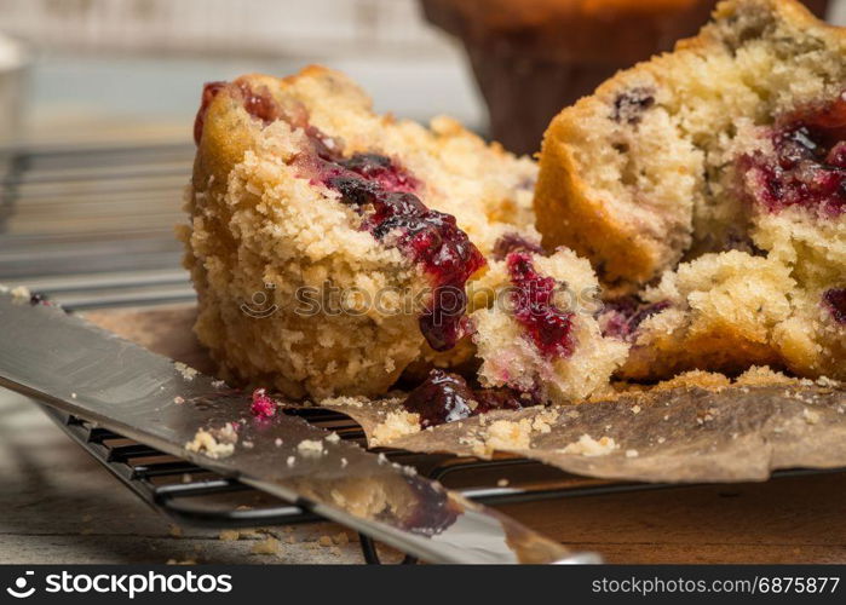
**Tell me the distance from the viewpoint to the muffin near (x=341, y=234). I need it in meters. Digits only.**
0.286

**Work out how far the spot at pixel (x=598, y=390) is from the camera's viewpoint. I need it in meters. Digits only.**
0.293

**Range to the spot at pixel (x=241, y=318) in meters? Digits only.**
0.300

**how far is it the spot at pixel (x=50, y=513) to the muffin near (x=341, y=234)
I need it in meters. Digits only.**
0.065

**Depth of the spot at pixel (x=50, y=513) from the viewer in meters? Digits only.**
0.284

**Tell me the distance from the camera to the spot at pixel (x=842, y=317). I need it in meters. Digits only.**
0.294

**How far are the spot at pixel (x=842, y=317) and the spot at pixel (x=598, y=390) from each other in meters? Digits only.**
0.042

